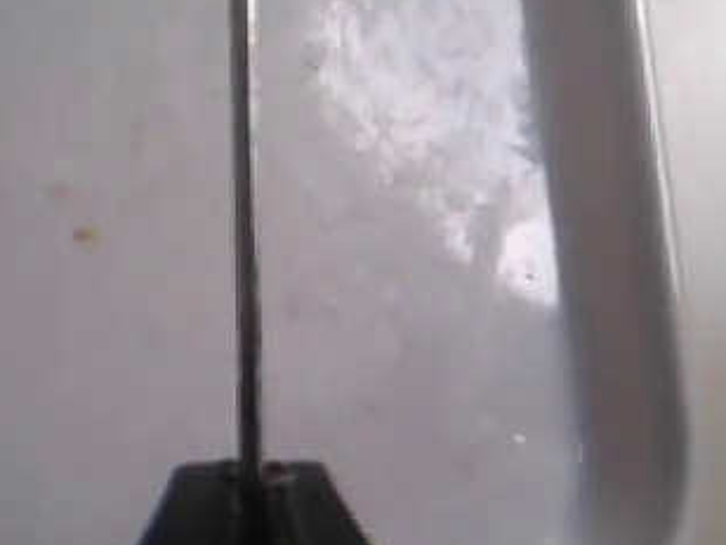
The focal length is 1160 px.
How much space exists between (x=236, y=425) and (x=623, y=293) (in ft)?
0.262

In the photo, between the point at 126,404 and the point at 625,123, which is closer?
the point at 126,404

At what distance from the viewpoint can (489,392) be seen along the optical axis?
0.186 m

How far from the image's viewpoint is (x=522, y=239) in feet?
0.623

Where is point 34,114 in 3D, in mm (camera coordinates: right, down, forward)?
(-39, -19, 133)

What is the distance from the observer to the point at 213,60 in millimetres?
150

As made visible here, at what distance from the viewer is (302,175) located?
0.160 meters

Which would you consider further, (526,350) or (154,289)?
(526,350)

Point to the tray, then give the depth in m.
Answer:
(602, 199), 0.199 m

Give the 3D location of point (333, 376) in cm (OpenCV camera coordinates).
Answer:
(-0.4, 1.5, 16.5)

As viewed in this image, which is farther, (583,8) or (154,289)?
(583,8)

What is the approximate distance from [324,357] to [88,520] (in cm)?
4.1

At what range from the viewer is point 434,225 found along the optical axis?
177mm

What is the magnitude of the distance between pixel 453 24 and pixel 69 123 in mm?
68

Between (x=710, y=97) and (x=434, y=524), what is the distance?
99mm

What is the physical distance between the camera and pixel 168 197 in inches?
5.74

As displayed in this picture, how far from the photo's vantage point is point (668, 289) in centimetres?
20.4

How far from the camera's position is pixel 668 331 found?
205mm
